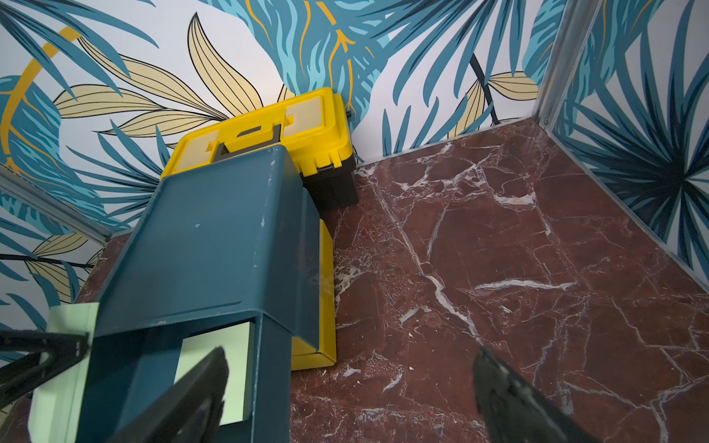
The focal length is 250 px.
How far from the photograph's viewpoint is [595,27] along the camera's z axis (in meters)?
0.428

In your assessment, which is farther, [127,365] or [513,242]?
[513,242]

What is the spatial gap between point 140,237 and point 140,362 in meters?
0.128

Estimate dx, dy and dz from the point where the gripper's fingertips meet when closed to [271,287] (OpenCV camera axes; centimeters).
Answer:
(-6.8, 0.7, 12.6)

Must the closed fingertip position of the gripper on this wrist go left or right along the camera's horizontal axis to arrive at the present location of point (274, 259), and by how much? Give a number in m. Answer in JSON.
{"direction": "left", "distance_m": 0.070}

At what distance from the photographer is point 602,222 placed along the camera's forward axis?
38.9cm

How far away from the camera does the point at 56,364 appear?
0.488 ft

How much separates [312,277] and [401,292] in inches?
6.26

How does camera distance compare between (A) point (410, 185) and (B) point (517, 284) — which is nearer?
(B) point (517, 284)

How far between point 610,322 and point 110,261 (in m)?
1.006

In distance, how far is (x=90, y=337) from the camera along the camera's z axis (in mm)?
165

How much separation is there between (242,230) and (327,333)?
0.183 metres

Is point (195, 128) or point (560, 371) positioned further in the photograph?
point (195, 128)

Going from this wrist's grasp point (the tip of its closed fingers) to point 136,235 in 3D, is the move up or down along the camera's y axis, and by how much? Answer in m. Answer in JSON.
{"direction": "up", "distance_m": 0.031}

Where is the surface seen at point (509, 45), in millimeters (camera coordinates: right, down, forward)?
(311, -311, 480)

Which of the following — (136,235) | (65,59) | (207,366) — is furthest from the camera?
(65,59)

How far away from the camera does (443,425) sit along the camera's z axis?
0.986 ft

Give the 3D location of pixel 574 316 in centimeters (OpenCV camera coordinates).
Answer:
(30.0, 12.1, 32.9)

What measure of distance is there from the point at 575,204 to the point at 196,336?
57.9cm

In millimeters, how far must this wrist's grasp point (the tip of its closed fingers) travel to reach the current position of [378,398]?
296

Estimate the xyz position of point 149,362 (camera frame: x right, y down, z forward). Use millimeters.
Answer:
(-215, 146, 269)

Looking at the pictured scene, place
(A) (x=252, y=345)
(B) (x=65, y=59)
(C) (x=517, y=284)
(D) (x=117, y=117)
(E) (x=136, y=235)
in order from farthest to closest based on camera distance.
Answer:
(D) (x=117, y=117) > (B) (x=65, y=59) > (C) (x=517, y=284) > (E) (x=136, y=235) > (A) (x=252, y=345)

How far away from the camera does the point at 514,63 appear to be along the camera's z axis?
1.652ft

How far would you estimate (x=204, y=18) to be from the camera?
1.367ft

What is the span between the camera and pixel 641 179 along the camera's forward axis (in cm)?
40.6

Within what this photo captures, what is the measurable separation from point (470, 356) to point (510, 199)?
0.888 ft

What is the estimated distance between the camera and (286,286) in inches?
9.80
